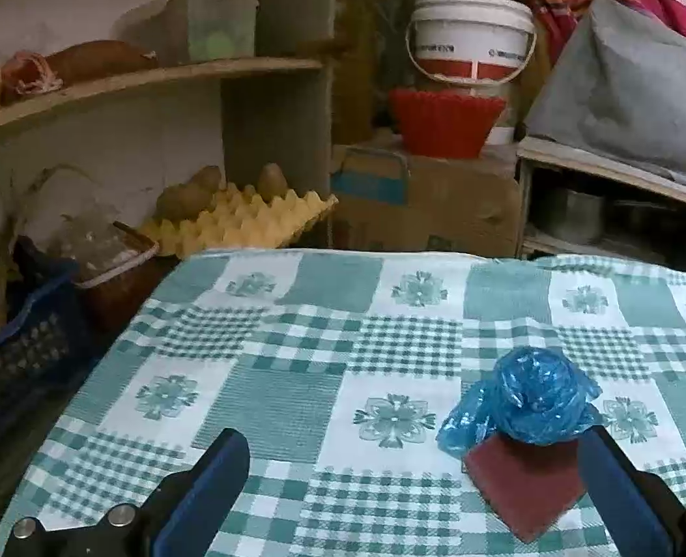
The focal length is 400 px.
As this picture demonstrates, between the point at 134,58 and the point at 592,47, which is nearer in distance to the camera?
the point at 134,58

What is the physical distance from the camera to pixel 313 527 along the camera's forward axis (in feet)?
0.555

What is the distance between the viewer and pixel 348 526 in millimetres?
168

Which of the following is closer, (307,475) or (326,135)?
(307,475)

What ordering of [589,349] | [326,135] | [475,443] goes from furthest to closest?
[326,135] → [589,349] → [475,443]

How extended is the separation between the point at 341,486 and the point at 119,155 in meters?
0.652

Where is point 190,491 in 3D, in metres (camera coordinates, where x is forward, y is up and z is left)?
(0.077, -0.046, 0.036)

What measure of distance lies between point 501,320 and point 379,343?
104mm

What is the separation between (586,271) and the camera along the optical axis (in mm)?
355

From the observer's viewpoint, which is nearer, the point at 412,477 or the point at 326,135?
the point at 412,477

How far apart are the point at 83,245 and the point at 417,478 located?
18.01 inches

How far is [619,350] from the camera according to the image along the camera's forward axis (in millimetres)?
266

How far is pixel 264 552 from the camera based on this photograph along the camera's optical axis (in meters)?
0.157

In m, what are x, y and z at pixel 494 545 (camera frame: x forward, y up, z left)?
(0.150, -0.126, -0.068)

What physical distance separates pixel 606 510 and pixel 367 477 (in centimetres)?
14.1

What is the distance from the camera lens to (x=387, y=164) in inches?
27.81

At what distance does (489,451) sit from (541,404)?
0.049m

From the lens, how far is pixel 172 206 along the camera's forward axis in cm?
64.8

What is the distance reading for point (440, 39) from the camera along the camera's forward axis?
788 millimetres

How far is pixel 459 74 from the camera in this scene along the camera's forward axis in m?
0.796

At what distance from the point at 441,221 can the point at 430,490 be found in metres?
0.556

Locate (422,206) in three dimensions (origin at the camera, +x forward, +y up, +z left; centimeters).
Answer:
(69.3, 12.9, -13.7)

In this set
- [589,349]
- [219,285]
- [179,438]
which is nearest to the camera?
[179,438]
